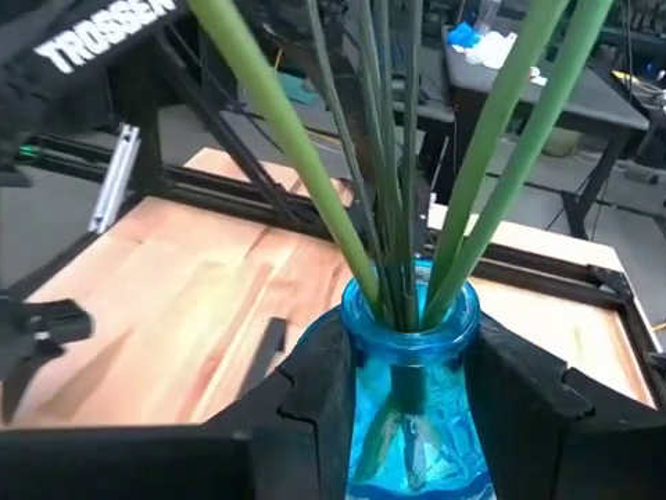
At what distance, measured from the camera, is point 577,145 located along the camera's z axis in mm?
3278

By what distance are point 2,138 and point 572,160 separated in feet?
12.394

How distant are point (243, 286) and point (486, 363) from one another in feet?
1.720

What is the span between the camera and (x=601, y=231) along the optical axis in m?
2.581

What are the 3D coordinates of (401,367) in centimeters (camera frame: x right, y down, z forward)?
(1.4, 2.4, 8.9)

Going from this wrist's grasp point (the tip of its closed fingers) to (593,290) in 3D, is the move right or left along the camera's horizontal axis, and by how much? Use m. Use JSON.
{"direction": "right", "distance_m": 0.370}

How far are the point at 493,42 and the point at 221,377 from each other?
110.9 cm

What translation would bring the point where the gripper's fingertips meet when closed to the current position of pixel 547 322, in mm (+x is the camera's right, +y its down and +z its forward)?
(275, 82, 486)

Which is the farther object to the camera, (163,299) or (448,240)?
(163,299)

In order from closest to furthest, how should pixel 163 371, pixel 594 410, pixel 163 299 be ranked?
pixel 594 410 → pixel 163 371 → pixel 163 299

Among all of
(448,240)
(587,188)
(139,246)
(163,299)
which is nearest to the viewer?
(448,240)

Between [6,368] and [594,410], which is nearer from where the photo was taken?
[594,410]

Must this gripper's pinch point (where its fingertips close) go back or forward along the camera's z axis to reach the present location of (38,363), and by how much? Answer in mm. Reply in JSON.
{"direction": "forward", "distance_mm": 283}

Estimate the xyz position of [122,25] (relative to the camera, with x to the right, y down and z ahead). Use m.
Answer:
(-0.146, -0.156, 0.325)

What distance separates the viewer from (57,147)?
77.1cm

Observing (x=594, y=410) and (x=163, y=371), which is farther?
(x=163, y=371)

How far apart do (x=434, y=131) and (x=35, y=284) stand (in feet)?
2.834

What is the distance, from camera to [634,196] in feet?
9.955

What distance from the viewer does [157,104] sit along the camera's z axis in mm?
623

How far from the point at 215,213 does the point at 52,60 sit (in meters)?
0.402

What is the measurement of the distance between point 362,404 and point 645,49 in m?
3.766

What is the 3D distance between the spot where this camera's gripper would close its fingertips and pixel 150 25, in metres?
0.327

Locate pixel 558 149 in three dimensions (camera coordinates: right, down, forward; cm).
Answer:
(171.4, -76.5, 326.4)

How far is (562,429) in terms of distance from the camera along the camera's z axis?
0.056m

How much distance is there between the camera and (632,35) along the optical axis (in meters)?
2.839

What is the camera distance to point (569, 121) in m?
0.984

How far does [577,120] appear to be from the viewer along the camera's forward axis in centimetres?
97.8
